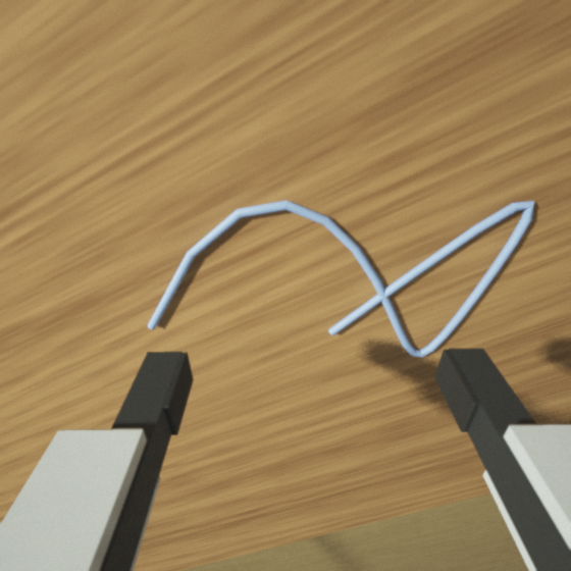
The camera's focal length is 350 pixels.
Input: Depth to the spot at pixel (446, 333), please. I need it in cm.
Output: roughly 20.5 cm
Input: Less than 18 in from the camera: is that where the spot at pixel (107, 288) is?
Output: yes
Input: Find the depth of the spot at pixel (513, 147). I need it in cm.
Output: roughly 15.6 cm
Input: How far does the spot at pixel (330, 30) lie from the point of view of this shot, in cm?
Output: roughly 13.4 cm
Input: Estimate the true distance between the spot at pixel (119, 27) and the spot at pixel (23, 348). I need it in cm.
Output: roughly 18.7 cm
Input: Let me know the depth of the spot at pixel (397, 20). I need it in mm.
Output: roughly 132 mm
